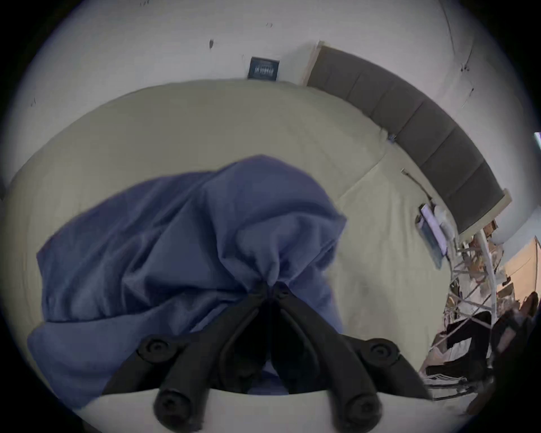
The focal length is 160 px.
The camera is separated from the spot at pixel [384, 224] by 20.4 cm.
The camera is separated from the spot at pixel [217, 273] by 11.6 cm.
The camera is separated from the spot at pixel [157, 123] by 20.7 cm.
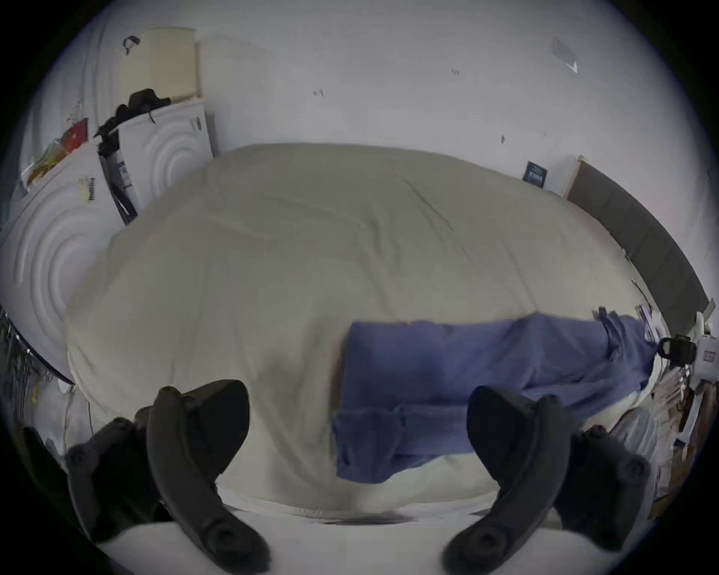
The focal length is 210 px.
The camera is separated from the spot at pixel [452, 308] by 26.7 cm.
The camera is separated from the spot at pixel [417, 277] by 29.9 cm.
The camera is separated from the spot at pixel [374, 129] by 86.1 cm.
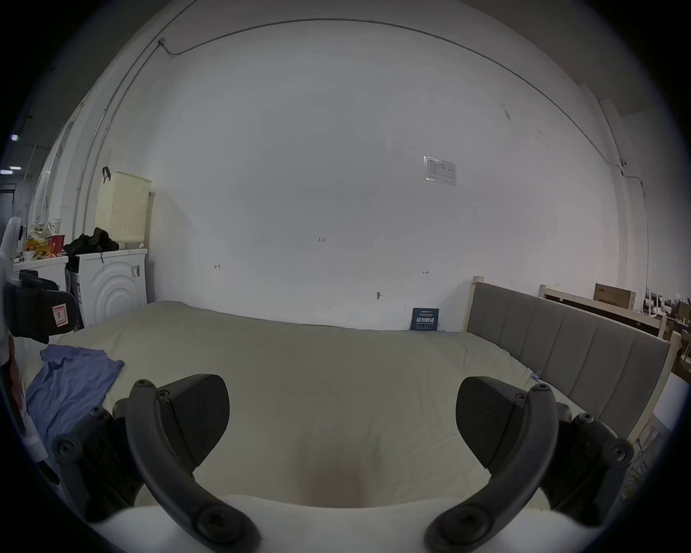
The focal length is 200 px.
The camera is separated from the spot at pixel [336, 338] by 92.6 cm.
The camera is separated from the spot at pixel [177, 274] by 108.6 cm.
The camera is separated from the spot at pixel [500, 172] by 105.4 cm.
